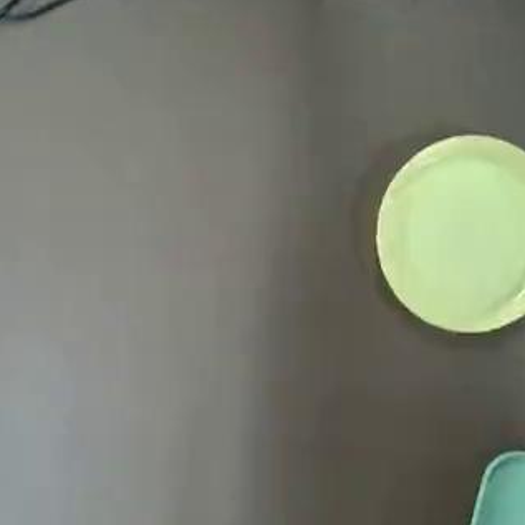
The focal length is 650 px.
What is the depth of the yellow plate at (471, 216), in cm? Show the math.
Actual size ≈ 18.6 cm
Edge pixels: (471, 136), (471, 332)
Size in pixels = 332 - 136 = 196 px
Depth = focal length · actual size / size in pixels = 650 · 18.6 / 196 = 61.7 cm
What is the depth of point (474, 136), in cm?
60.5
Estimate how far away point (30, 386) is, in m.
0.62
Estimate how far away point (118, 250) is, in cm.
61.4
